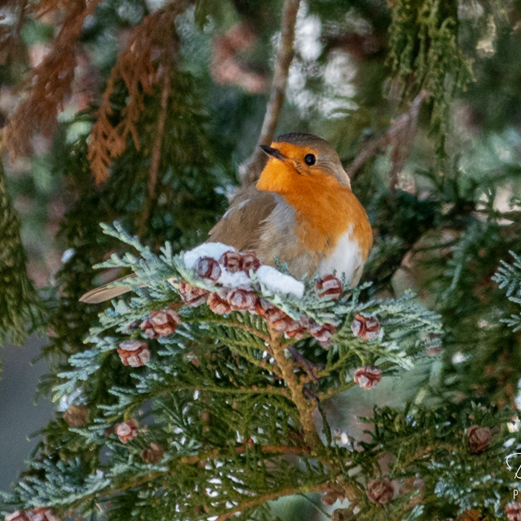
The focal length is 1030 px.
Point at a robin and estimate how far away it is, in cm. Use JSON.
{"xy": [293, 216], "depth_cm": 37.5}
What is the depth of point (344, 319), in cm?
28.9
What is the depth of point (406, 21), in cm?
37.4
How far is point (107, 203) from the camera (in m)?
0.412
